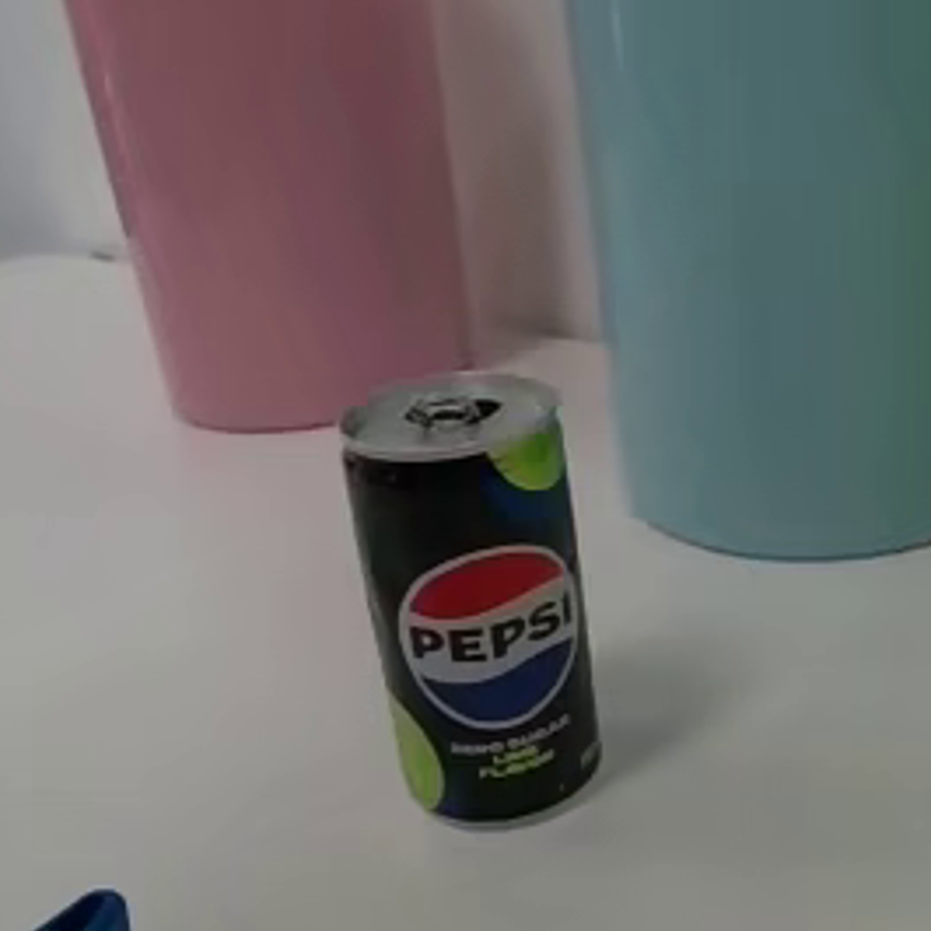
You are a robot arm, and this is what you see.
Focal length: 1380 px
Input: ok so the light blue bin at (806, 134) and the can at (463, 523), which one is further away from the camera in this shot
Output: The light blue bin
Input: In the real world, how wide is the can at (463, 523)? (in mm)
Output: About 50 mm
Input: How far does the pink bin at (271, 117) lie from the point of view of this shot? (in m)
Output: About 0.562 m
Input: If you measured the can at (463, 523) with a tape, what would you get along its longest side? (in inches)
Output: About 4.4 in
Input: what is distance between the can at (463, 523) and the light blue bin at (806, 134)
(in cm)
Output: About 17.0 cm
